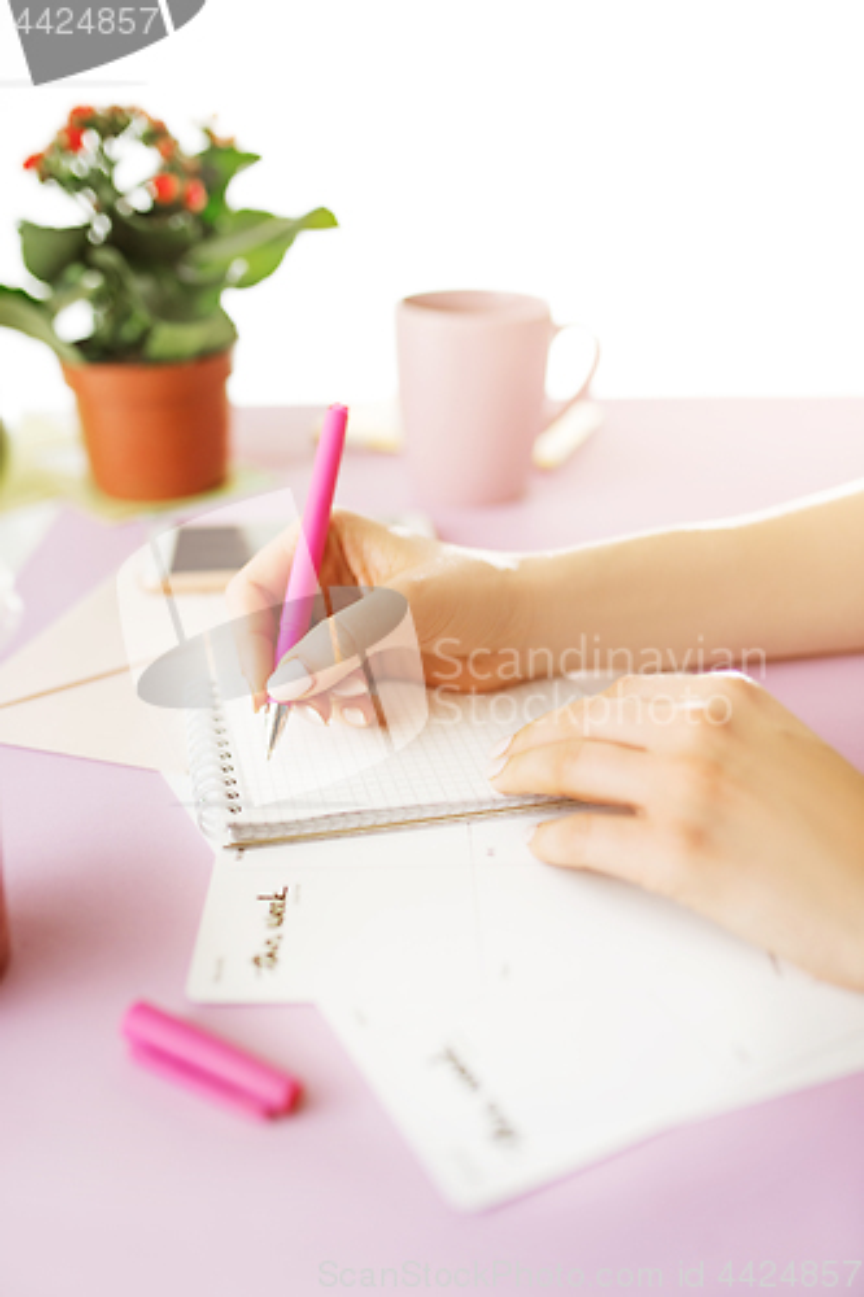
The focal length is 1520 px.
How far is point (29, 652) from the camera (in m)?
0.65
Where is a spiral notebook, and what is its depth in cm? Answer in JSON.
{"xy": [359, 763], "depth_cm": 55.8}
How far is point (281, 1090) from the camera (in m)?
0.44
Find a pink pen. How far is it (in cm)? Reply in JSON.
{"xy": [310, 551], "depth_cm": 59.5}
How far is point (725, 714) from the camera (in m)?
0.53
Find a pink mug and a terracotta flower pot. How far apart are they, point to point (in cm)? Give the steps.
Pink mug: at (476, 392), depth ~ 77.5 cm
Terracotta flower pot: at (154, 426), depth ~ 77.4 cm
Offset in the image plane ~ 16.5 cm
Depth offset = 77.5 - 77.4 = 0.1 cm
Total distance = sqrt(offset in the image plane**2 + depth offset**2) = sqrt(16.5**2 + 0.1**2) = 16.5 cm
